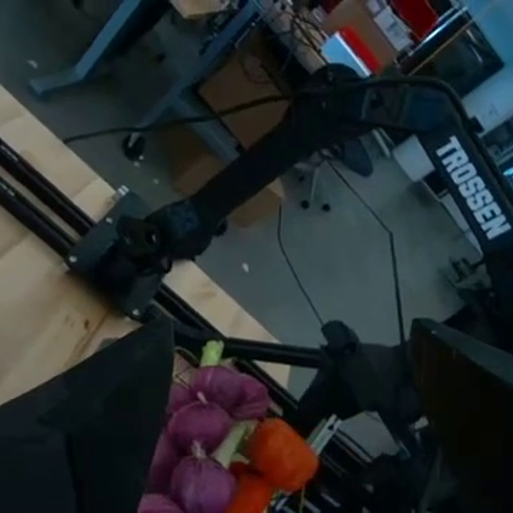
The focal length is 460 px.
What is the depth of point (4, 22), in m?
2.180
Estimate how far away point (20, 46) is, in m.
2.166
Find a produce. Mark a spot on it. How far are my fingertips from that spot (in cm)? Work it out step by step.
Where the fingertips would meet: pixel (298, 341), depth ≈ 11.0 cm
Produce: pixel (282, 456), depth ≈ 46.9 cm
Ahead = object depth − fingertip depth = 46.9 − 11.0 = 35.9 cm
Right of the fingertips ≈ 1.8 cm
Down from the fingertips ≈ 18.0 cm
Straight-line distance = √(ahead² + right² + down²) = √(35.9² + 1.8² + 18.0²) = 40.2 cm
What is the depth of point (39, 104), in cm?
197.5
